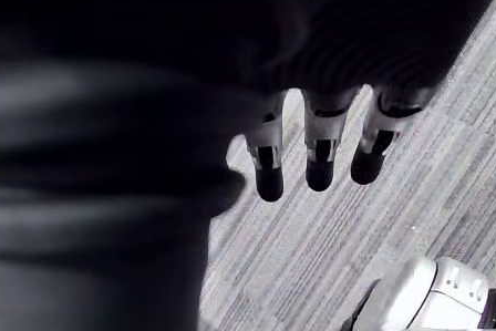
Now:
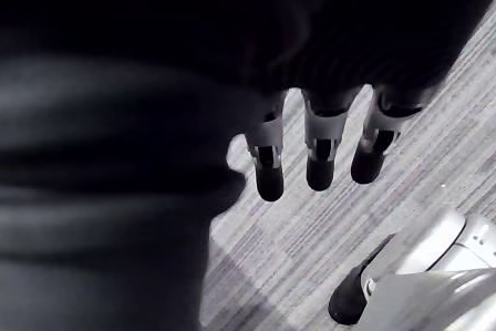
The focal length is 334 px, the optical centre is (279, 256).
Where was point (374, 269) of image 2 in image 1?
[363, 323]
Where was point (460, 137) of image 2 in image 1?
[418, 182]
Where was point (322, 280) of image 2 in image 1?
out of view
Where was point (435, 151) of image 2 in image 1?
[399, 197]
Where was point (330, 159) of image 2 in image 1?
on the gripper
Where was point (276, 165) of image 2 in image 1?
on the gripper
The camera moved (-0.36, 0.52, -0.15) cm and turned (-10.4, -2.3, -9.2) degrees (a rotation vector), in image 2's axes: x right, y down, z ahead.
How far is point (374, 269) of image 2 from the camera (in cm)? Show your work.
Match in image 1: (363, 323)
Lens distortion: small
Corrected for the turn = (363, 323) rotated by (10.4, 2.3, 9.2) degrees = (368, 275)
Disparity in x = 368 − 374 = -6 px, too small to triangulate
Depth ≈ 37.9 cm
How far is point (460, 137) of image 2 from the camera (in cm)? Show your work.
Match in image 1: (418, 182)
Lens distortion: small
Corrected for the turn = (418, 182) rotated by (10.4, 2.3, 9.2) degrees = (458, 140)
Disparity in y = 140 − 137 = 3 px, too small to triangulate
Depth ≈ 52.7 cm
